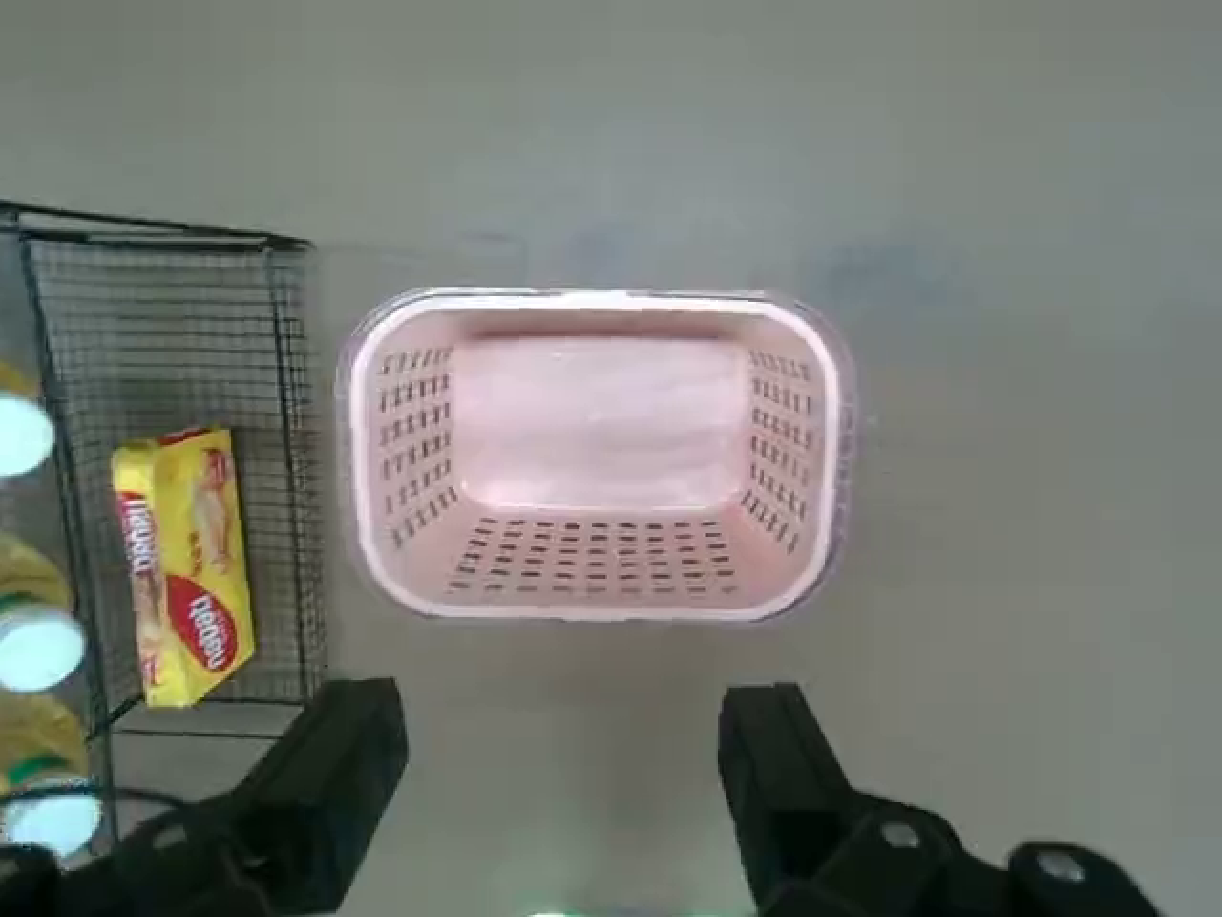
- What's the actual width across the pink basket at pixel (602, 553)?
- 198 mm
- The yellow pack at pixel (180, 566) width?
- 94 mm
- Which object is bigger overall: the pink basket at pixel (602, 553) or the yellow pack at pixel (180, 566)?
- The pink basket
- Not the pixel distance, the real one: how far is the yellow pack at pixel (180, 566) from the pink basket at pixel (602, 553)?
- 314 mm
